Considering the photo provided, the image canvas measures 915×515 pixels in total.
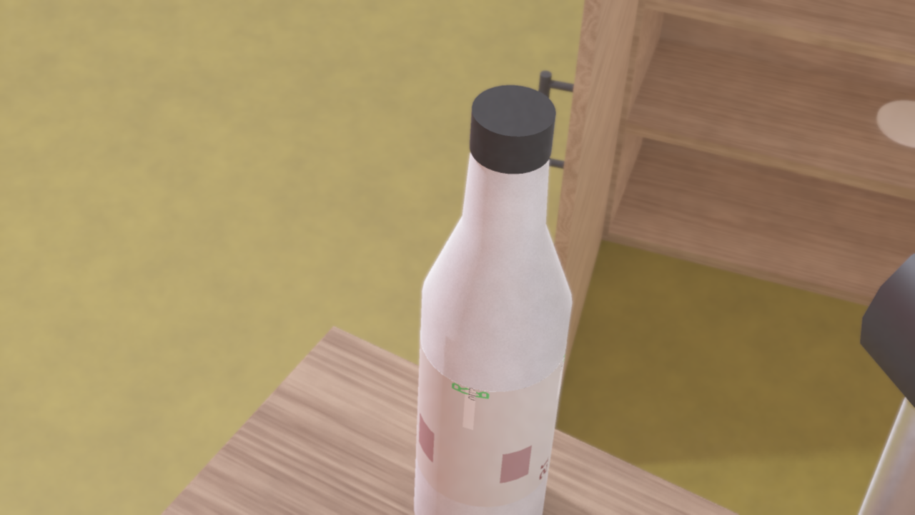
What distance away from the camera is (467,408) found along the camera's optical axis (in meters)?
0.564

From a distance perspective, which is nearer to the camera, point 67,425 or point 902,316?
point 902,316

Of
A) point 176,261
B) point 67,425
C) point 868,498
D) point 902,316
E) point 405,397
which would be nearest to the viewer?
point 902,316

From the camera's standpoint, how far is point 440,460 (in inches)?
23.44

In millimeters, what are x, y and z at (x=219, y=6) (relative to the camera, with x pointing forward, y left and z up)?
(2266, 385, 404)

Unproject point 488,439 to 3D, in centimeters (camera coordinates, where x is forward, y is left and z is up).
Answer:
(57.4, -1.3, -7.4)

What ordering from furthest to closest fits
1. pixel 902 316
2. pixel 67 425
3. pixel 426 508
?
pixel 67 425
pixel 426 508
pixel 902 316

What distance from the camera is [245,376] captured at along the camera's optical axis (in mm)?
1692

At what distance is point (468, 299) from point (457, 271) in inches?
0.45

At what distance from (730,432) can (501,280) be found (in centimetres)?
119.3

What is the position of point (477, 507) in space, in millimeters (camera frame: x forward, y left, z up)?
(606, -8, -108)

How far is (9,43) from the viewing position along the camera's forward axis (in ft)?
7.113

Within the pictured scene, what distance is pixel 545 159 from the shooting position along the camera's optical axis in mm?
501

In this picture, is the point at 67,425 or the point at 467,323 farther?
the point at 67,425

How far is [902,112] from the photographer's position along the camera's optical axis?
5.890 ft

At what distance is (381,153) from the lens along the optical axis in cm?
201.3

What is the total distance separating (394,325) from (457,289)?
1235 mm

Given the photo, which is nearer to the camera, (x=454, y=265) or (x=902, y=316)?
(x=902, y=316)

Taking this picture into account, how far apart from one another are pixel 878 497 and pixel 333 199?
1.468 metres

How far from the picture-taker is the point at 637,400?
169.3 cm

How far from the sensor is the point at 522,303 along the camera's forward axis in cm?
53.2

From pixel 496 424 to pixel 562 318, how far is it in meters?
0.054

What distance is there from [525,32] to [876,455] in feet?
3.046
